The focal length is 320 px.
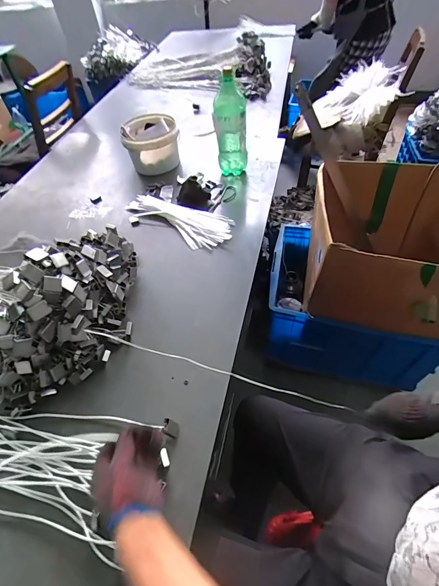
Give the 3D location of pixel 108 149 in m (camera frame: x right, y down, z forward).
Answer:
(-0.479, -0.620, 1.395)

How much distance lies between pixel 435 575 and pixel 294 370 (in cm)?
110.3

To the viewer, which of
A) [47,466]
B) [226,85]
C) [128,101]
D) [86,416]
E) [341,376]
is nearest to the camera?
[47,466]

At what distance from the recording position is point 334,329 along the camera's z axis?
1.104 m

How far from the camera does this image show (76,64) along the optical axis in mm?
2293

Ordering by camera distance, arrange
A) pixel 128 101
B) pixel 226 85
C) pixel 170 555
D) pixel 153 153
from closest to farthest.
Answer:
pixel 170 555 < pixel 226 85 < pixel 153 153 < pixel 128 101

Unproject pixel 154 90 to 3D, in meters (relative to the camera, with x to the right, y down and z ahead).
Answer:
(-0.305, -0.944, 1.509)

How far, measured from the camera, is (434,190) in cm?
101.3

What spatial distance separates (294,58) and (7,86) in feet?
6.219

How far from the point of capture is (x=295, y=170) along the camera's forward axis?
7.771 feet

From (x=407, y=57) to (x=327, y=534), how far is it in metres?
1.436

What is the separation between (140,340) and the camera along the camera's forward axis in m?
0.725

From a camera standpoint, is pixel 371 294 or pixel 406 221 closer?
pixel 371 294

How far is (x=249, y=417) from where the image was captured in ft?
2.423

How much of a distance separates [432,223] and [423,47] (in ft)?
1.731

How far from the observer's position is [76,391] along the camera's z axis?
66.2 centimetres

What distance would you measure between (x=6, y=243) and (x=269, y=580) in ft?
3.475

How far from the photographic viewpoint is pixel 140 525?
0.373 metres

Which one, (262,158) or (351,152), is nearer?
(262,158)

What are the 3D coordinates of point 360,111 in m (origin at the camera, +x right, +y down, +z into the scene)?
(0.557, -0.715, 1.275)

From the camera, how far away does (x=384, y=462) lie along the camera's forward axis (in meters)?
0.474

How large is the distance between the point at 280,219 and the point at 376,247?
436 millimetres

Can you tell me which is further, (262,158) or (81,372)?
(262,158)
